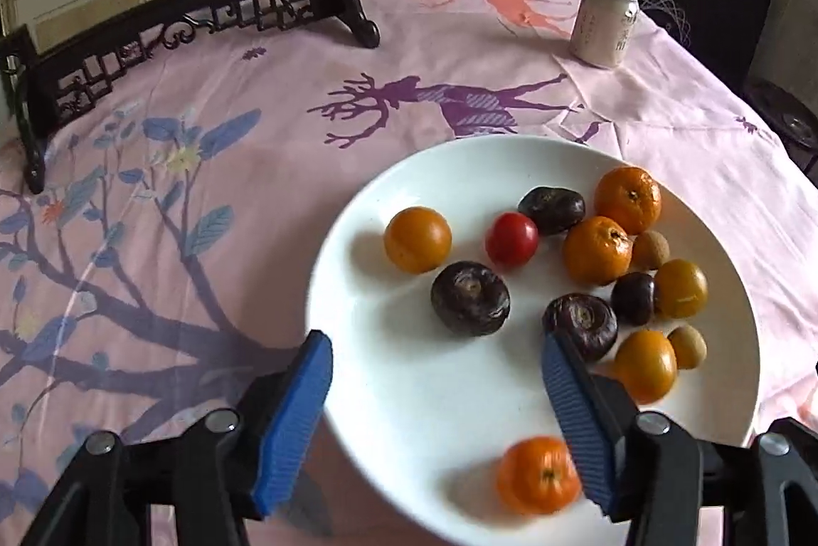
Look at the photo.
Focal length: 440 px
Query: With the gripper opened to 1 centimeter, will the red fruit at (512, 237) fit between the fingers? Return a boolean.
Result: false
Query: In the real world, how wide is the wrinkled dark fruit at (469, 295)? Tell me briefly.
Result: Somewhere near 4.2 centimeters.
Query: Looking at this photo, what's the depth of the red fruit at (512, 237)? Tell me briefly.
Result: The depth is 24.0 centimeters.
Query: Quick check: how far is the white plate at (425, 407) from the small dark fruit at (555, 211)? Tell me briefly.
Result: approx 13.4 centimeters
